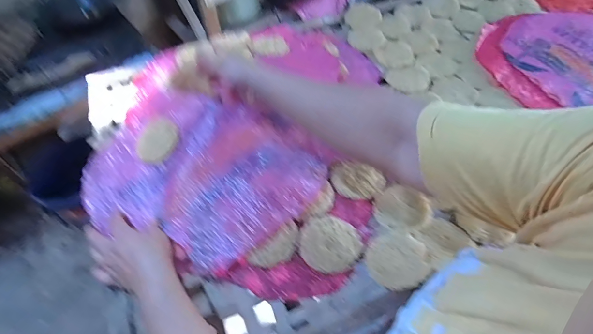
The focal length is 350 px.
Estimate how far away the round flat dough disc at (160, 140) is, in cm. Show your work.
Opposite edges: (157, 117), (157, 163)
Actual size ≈ 7.5 cm
Size in pixels = 163 - 117 = 46 px
Distance = focal length · actual size / size in pixels = 350 · 7.5 / 46 = 57.1 cm
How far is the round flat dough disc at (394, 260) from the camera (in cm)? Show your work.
Opposite edges: (365, 264), (430, 264)
Actual size ≈ 8.3 cm
Size in pixels = 430 - 365 = 65 px
Distance = focal length · actual size / size in pixels = 350 · 8.3 / 65 = 44.7 cm
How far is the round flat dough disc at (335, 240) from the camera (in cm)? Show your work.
Opposite edges: (299, 244), (363, 244)
Actual size ≈ 8.6 cm
Size in pixels = 363 - 299 = 64 px
Distance = focal length · actual size / size in pixels = 350 · 8.6 / 64 = 47.0 cm
